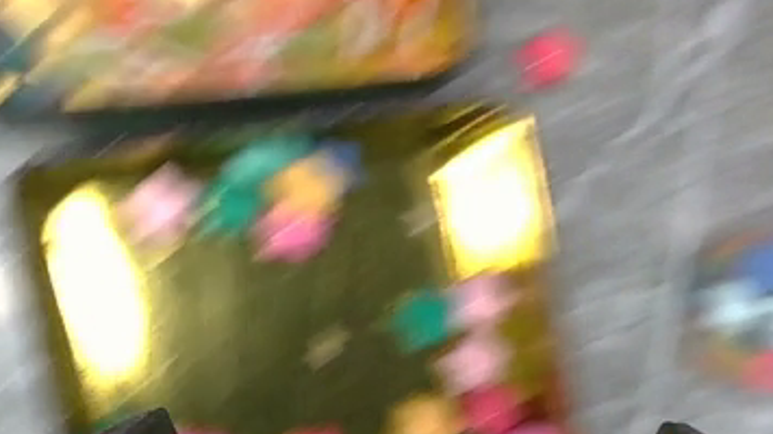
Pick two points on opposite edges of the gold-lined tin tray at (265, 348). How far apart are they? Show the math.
Actual size ≈ 18.7 cm
Edge pixels: (65, 412), (555, 342)
Size in pixels = √((555 - 65)² + (412 - 342)²) = 495 px
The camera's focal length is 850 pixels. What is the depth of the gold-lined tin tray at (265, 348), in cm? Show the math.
Distance from the camera = focal length · actual size / size in pixels = 850 · 18.7 / 495 = 32.1 cm
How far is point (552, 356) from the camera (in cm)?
34.8
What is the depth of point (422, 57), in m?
0.328
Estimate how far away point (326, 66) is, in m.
0.319
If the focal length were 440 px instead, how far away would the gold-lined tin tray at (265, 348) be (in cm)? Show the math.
Distance from the camera = focal length · actual size / size in pixels = 440 · 18.7 / 495 = 16.6 cm
